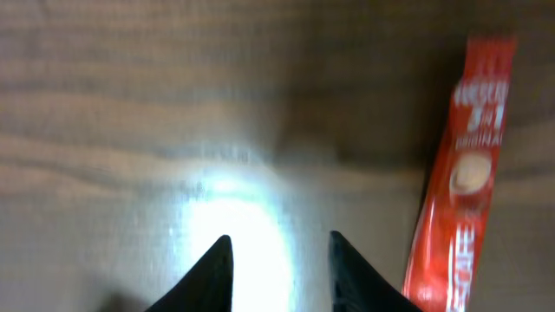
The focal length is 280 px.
the package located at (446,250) side relative to gripper (left/right): right
gripper advance to level with the package: 2 cm
